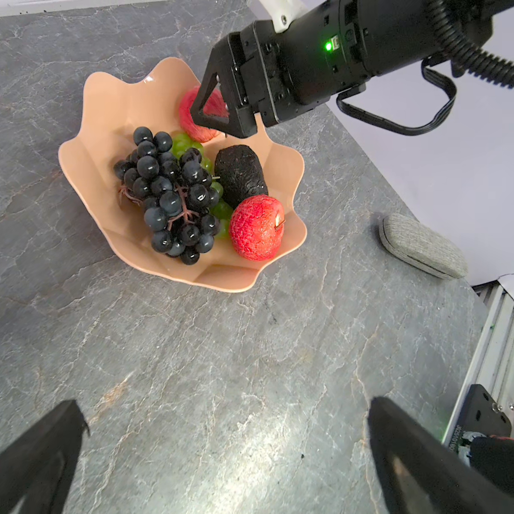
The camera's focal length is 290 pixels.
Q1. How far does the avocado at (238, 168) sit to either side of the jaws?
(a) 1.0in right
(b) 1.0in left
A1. a

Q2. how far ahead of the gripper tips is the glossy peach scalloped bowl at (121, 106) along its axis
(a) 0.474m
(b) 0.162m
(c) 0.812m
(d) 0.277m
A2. d

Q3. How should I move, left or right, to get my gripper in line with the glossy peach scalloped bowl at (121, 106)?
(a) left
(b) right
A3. a

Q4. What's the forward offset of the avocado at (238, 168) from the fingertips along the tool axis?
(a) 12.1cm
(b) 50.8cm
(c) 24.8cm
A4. c

